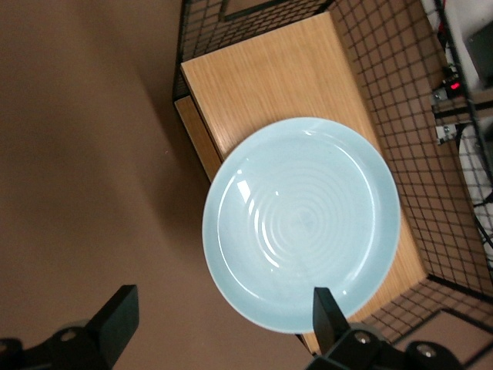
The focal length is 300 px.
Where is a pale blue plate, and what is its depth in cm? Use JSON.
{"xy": [302, 213], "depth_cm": 25.7}
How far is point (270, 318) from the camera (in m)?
0.24
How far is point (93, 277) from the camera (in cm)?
37.7
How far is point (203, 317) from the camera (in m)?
0.42
